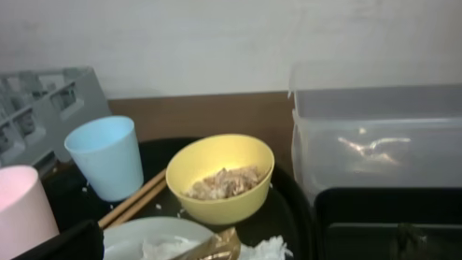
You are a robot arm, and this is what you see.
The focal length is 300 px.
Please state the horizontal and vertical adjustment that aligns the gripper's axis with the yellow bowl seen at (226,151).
2.6 centimeters left, 11.7 centimeters down
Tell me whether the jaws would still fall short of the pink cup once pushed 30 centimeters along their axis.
No
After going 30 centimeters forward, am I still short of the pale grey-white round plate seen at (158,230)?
No
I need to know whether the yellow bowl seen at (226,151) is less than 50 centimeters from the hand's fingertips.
Yes
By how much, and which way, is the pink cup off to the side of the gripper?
20.9 centimeters left
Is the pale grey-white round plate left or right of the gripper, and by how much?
8.9 centimeters left
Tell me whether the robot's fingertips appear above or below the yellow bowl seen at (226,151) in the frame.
Below
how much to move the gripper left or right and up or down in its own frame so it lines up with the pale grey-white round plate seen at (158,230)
8.9 centimeters left, 15.0 centimeters down
